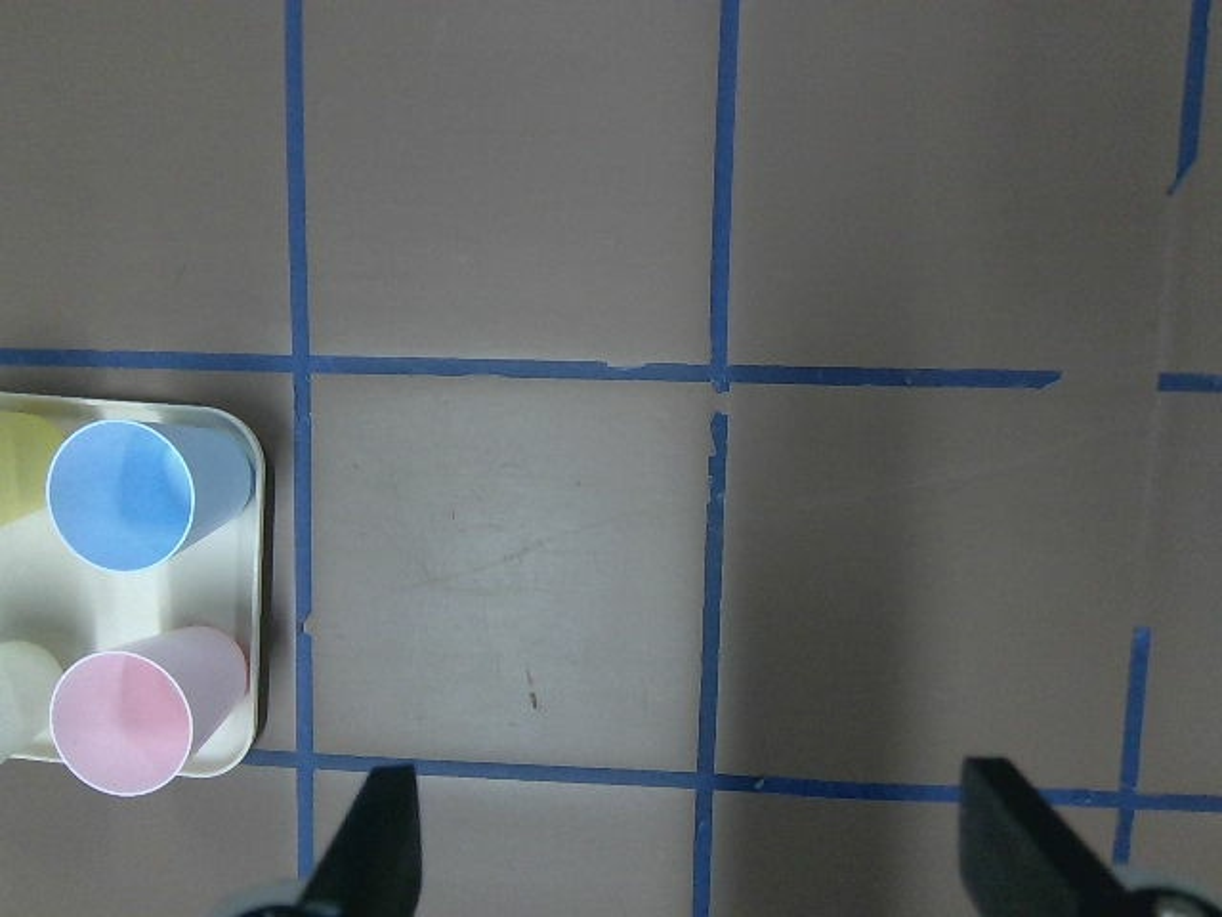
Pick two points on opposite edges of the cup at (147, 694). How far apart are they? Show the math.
Actual size ≈ 7.4 cm
Edge pixels: (132, 642), (172, 775)
Apparent size = sqrt((172 - 132)^2 + (775 - 642)^2) = 139 px
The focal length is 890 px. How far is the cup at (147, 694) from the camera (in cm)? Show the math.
Distance from the camera = focal length * actual size / apparent size = 890 * 7.4 / 139 = 47.4 cm
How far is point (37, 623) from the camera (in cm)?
54.0
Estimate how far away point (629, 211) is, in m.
0.490
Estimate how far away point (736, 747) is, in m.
0.521
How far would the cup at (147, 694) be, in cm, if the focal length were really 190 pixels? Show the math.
Distance from the camera = focal length * actual size / apparent size = 190 * 7.4 / 139 = 10.1 cm
